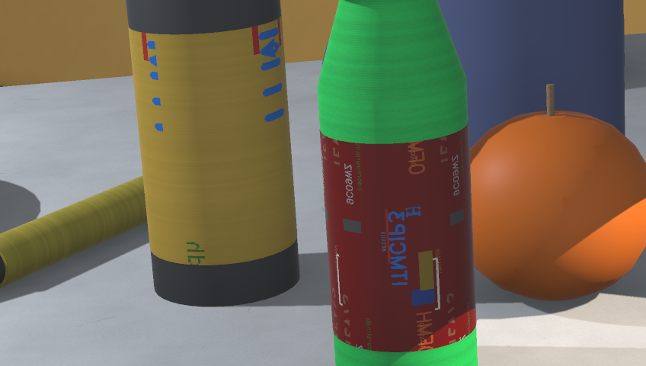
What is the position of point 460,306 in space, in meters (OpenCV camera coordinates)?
(0.039, 0.035, 0.454)

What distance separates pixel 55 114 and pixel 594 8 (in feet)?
1.164

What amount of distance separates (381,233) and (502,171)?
0.240ft

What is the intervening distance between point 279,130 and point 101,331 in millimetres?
89

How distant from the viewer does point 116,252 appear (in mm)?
603

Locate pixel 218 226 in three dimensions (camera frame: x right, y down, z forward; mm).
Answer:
(-35, 15, 531)

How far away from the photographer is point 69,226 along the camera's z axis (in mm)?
591

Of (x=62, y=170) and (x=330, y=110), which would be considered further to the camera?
(x=62, y=170)

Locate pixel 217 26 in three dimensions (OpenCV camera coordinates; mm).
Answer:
(-34, -51, 513)

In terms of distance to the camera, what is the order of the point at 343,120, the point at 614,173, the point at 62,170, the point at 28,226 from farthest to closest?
the point at 62,170 → the point at 28,226 → the point at 614,173 → the point at 343,120

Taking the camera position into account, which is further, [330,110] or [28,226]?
[28,226]

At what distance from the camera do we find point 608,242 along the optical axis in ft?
1.627

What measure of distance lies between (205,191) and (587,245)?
127 mm

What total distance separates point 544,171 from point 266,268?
0.105 m

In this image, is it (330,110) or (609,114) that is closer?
(330,110)

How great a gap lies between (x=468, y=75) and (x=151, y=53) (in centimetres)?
12.2

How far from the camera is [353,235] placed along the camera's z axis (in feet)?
1.463

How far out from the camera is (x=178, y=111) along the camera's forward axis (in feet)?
1.712

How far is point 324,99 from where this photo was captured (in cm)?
44.3

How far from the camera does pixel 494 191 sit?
0.500 m

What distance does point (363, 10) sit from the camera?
1.420 feet

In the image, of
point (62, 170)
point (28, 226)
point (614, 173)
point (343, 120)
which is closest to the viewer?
point (343, 120)

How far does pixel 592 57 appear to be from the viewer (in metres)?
0.577
